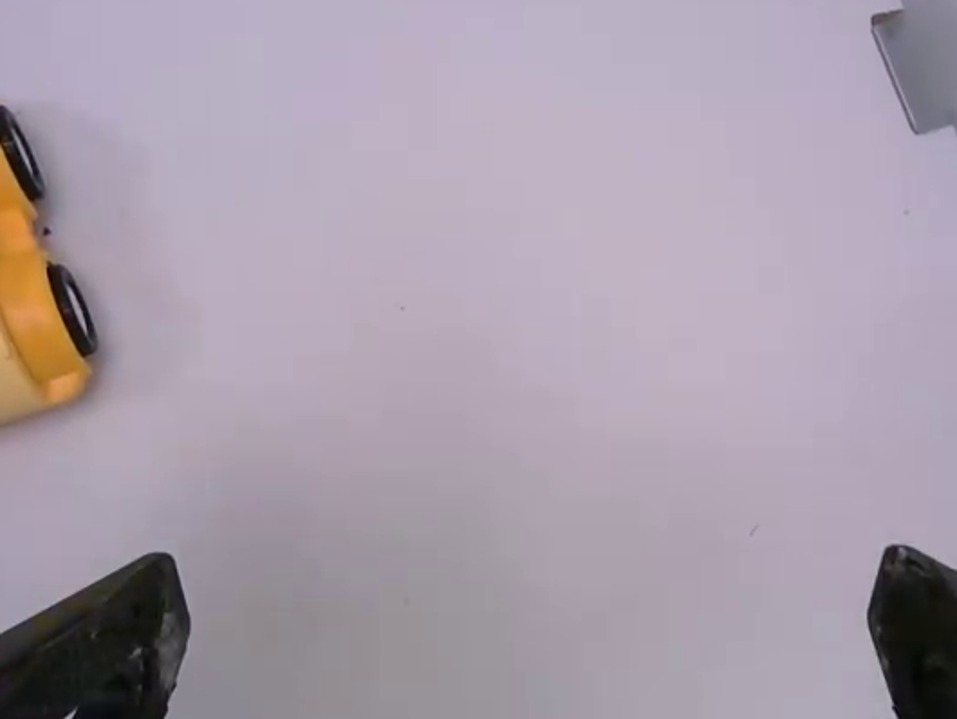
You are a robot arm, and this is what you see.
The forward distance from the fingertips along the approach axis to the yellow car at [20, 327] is 8.6 cm.
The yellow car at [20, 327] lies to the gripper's left.
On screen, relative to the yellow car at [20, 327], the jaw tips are lower.
